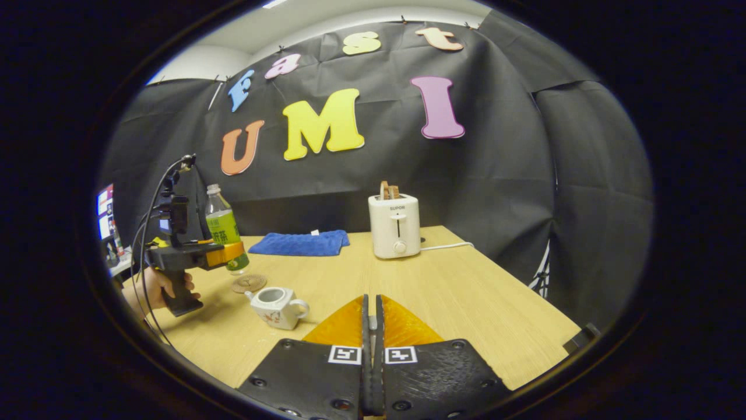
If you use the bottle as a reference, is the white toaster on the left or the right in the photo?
right
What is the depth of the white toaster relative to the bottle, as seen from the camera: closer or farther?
farther
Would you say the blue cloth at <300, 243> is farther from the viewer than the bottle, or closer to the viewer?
farther
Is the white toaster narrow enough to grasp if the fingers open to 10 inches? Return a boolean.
True
